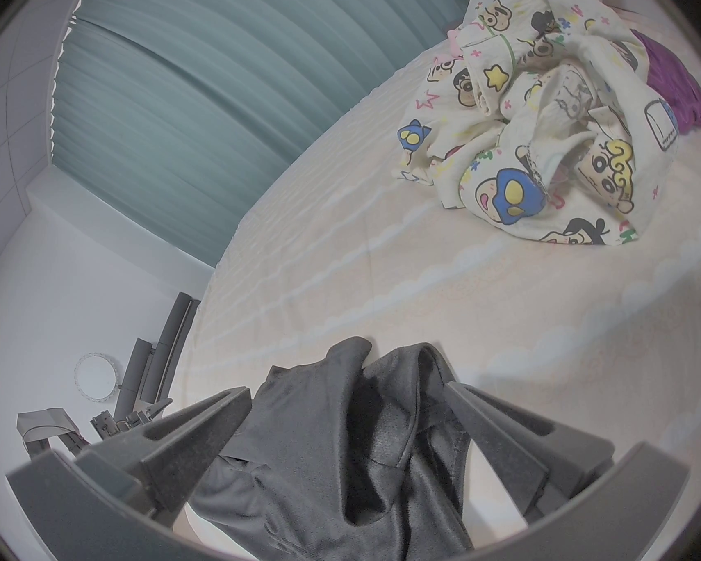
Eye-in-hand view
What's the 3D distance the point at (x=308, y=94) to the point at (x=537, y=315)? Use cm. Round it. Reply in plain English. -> The actual distance between the point at (x=308, y=94) and the point at (x=537, y=315) is close to 146 centimeters.
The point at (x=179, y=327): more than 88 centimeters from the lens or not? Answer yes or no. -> Yes
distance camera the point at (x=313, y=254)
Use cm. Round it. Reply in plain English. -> The camera sees the point at (x=313, y=254) at a depth of 31 centimeters.
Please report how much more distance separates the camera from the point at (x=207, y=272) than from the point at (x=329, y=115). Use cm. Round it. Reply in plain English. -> The depth of the point at (x=207, y=272) exceeds that of the point at (x=329, y=115) by 111 centimeters.
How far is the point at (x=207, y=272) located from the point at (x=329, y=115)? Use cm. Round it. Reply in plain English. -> Taking depth into account, the point at (x=207, y=272) and the point at (x=329, y=115) are 213 centimeters apart.
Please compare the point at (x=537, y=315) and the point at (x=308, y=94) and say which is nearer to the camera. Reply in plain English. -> Between the point at (x=537, y=315) and the point at (x=308, y=94), the one more in the foreground is the point at (x=537, y=315).
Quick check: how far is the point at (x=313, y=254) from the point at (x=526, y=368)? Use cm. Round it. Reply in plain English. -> Measured in 3D, the distance from the point at (x=313, y=254) to the point at (x=526, y=368) is 28 centimeters.
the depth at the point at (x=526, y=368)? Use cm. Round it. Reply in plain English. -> The point at (x=526, y=368) lies at roughly 9 centimeters from the camera.
